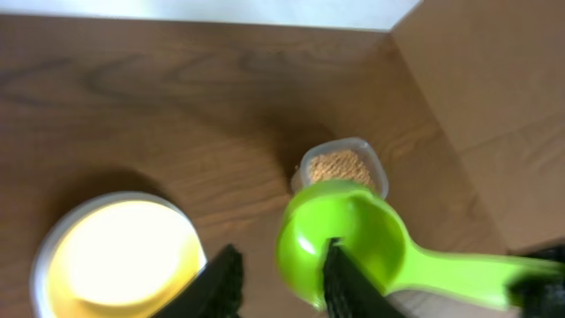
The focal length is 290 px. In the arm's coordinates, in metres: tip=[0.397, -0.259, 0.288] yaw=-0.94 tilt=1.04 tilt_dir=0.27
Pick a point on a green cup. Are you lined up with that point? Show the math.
Green cup: at (336, 210)
Where the gripper would land if lowered vertically: (155, 290)
Gap right in the picture ≈ 0.018 m
Gap up in the picture ≈ 0.018 m
Picture right, in the arm's axes = (cos(yaw), sin(yaw)) = (cos(-0.94), sin(-0.94)) = (0.590, -0.808)
Picture up, in the arm's axes = (-sin(yaw), cos(yaw)) = (0.808, 0.590)
Move = gap right × picture right + gap up × picture up = 0.018 × (0.590, -0.808) + 0.018 × (0.808, 0.590) = (0.025, -0.004) m
Target = tip + move = (0.397, -0.259) + (0.025, -0.004) = (0.422, -0.263) m
Length of the move = √(0.025² + (-0.004)²) = 0.025 m
Lined up (within 0.02 m)? 0.025 ≥ 0.02, so no
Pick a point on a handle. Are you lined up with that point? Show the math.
Handle: at (471, 277)
Where the gripper would land if lowered vertically: (155, 290)
Gap right in the picture ≈ 0.059 m
Gap up in the picture ≈ -0.005 m, ignoring height (the point only appears above the landing spot because of the viewpoint)
Picture right, in the arm's axes = (cos(yaw), sin(yaw)) = (cos(-0.94), sin(-0.94)) = (0.590, -0.808)
Picture up, in the arm's axes = (-sin(yaw), cos(yaw)) = (0.808, 0.590)
Move = gap right × picture right + gap up × picture up = 0.059 × (0.590, -0.808) + (-0.005) × (0.808, 0.590) = (0.031, -0.051) m
Target = tip + move = (0.397, -0.259) + (0.031, -0.051) = (0.428, -0.310) m
Length of the move = √(0.031² + (-0.051)²) = 0.060 m
Lined up (within 0.02 m)? 0.060 ≥ 0.02, so no
